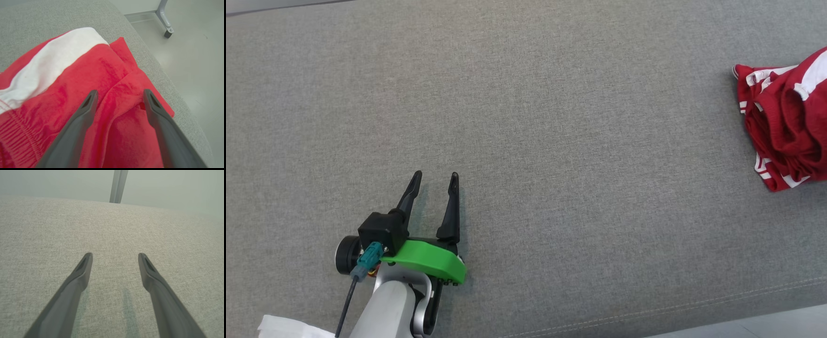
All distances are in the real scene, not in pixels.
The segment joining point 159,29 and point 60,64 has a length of 92 cm.
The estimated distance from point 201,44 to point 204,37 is 10 cm.
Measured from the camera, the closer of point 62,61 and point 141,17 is point 62,61.
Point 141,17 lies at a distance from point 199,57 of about 52 cm.
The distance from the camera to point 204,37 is 88 cm.
